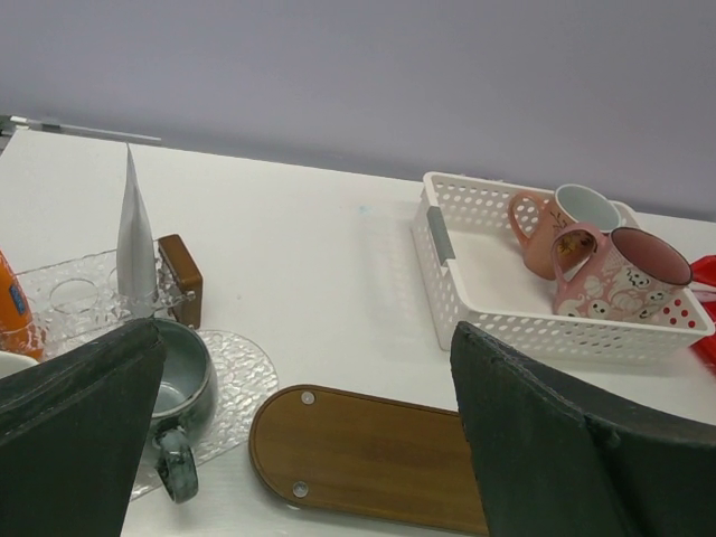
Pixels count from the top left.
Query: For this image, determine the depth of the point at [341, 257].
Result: 57.4 centimeters
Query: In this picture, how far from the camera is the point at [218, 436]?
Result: 39.3 centimeters
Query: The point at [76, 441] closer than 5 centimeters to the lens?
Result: no
